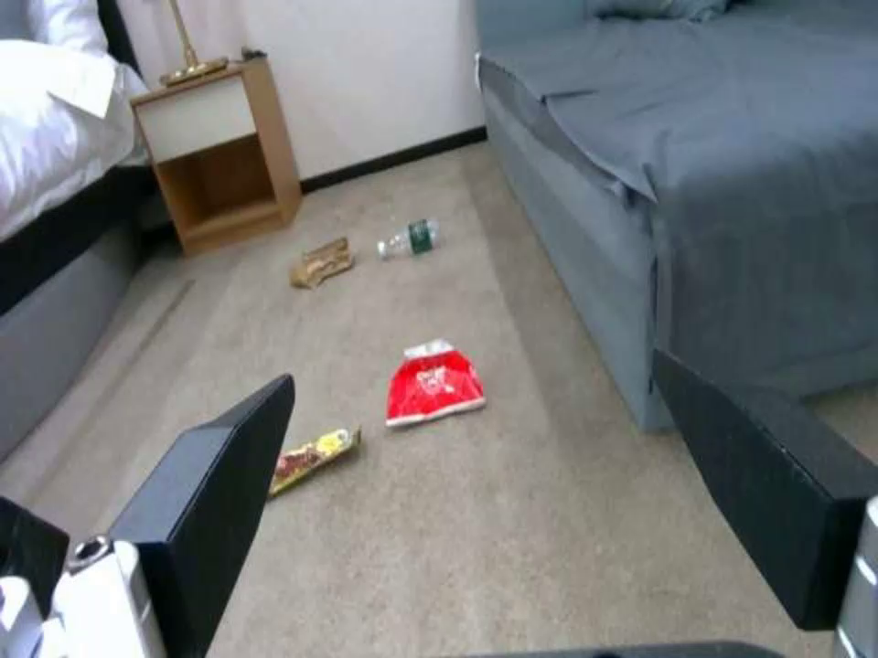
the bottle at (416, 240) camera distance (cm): 124.0
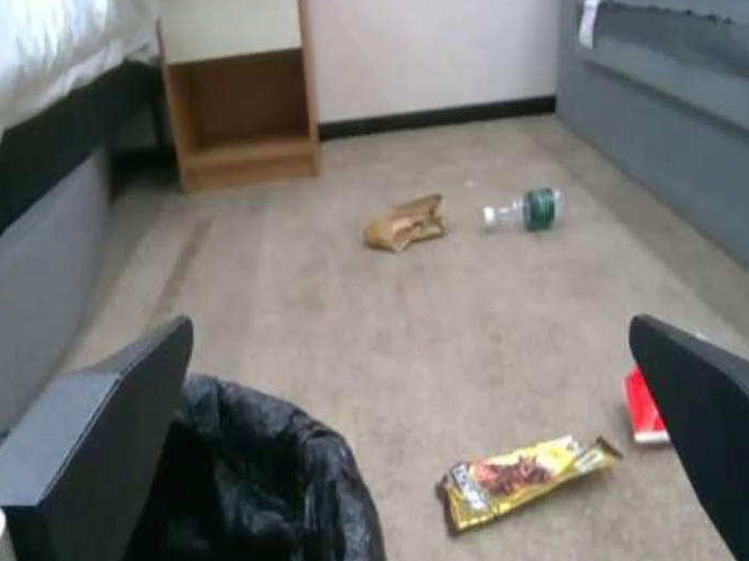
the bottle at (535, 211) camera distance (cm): 112.9
